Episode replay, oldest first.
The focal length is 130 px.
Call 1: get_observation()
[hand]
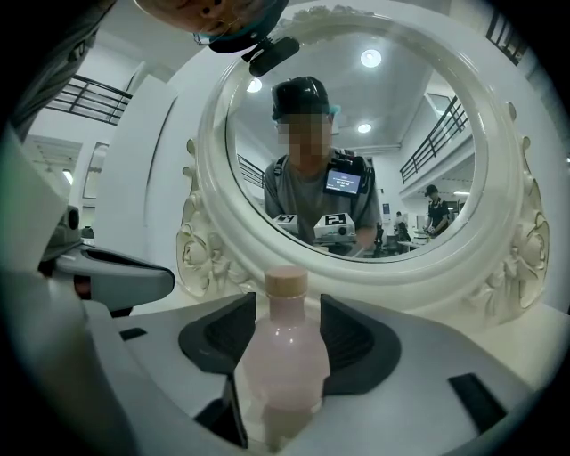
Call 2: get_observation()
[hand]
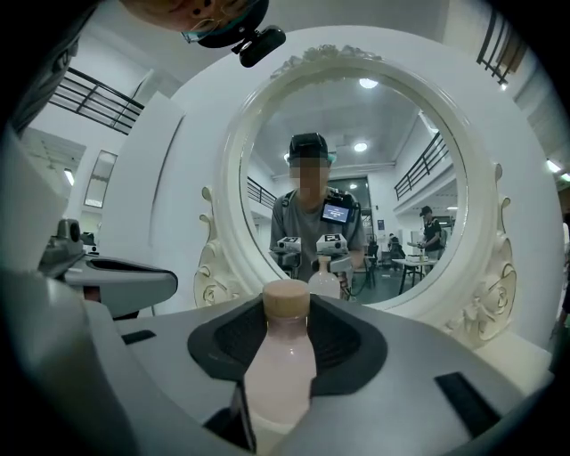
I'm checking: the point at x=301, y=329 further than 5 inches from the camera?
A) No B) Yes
A
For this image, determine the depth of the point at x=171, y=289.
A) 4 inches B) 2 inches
A
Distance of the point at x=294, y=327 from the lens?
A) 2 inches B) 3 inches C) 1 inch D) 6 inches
B
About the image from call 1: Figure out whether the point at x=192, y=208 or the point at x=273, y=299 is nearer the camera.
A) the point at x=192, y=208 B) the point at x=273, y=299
B
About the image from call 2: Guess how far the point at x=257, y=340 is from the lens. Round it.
3 inches
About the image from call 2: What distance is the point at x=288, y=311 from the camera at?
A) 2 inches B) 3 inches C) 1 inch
B
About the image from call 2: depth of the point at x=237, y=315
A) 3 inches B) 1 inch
A
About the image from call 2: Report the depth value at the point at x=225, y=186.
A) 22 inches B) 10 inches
B
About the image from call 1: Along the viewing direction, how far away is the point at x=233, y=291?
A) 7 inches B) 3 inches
A
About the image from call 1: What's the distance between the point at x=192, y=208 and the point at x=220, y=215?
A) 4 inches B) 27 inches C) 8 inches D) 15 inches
A
